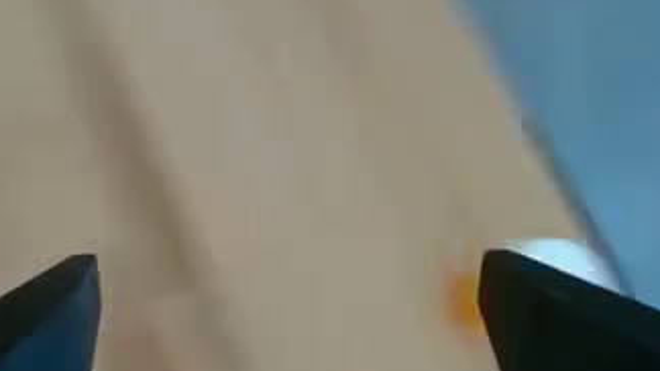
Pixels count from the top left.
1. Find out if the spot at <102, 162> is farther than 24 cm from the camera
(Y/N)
Y.
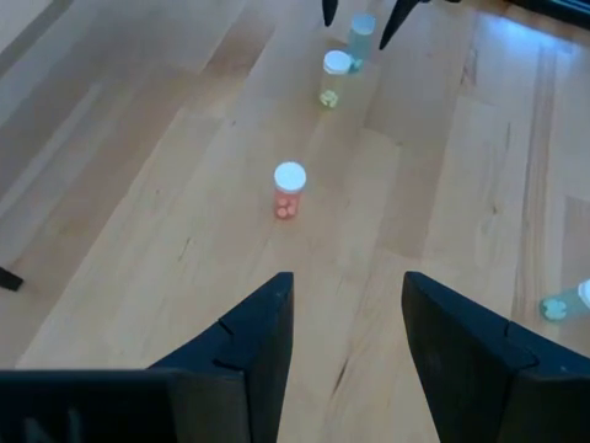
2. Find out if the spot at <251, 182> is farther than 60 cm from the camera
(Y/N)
N.
